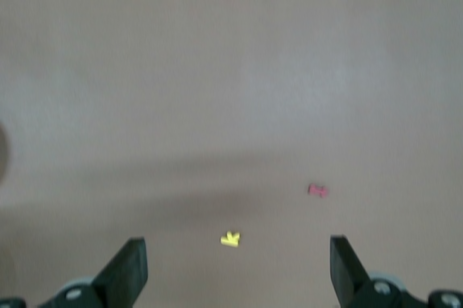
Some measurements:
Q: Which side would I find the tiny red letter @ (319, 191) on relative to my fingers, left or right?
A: Right
